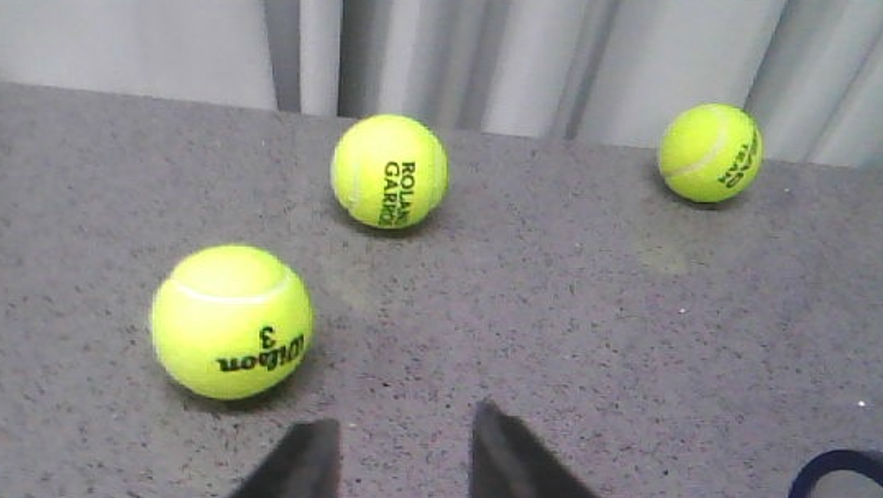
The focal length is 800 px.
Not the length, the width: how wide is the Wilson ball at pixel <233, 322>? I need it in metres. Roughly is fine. 0.07 metres
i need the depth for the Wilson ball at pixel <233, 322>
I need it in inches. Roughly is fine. 13 inches
